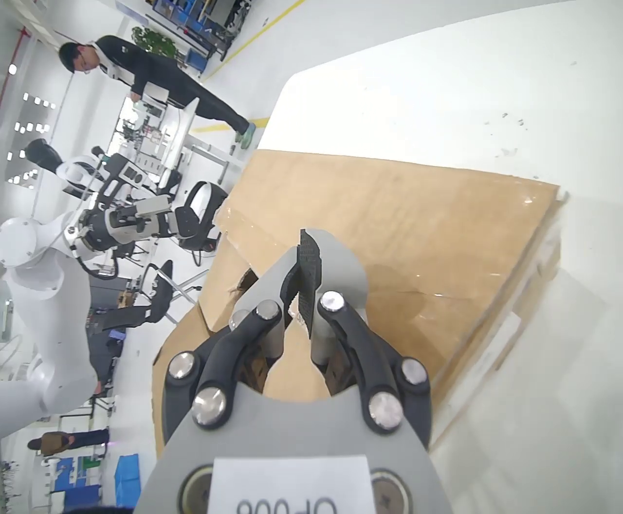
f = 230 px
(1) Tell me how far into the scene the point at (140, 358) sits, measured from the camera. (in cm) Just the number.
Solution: 344.5
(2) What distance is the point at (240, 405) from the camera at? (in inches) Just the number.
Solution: 2.2
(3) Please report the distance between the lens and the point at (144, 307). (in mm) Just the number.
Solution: 1641
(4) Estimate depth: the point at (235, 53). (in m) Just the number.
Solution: 3.738
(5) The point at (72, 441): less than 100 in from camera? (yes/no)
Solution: no
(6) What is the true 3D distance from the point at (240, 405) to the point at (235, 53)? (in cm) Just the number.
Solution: 506.8
